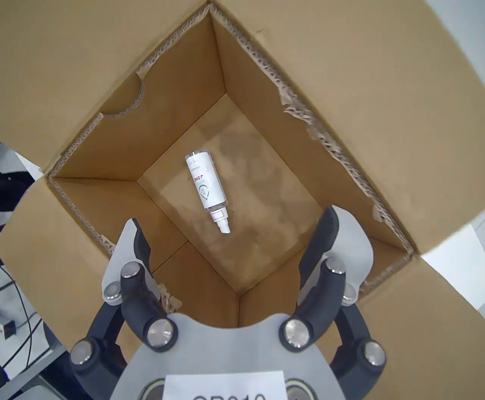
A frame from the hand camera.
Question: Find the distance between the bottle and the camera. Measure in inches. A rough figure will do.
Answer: 11 inches

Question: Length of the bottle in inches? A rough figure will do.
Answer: 5 inches

